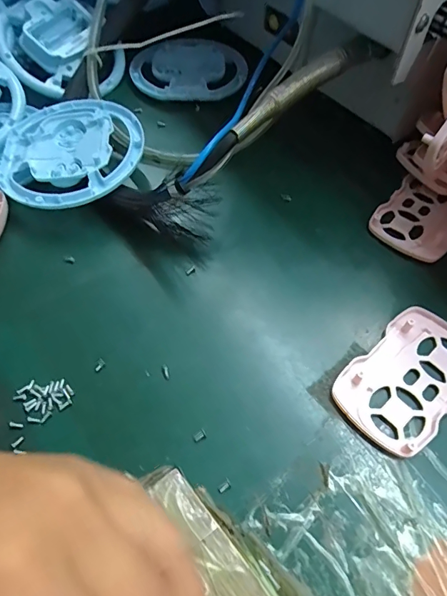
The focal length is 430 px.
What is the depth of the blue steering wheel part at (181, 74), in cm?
38.7
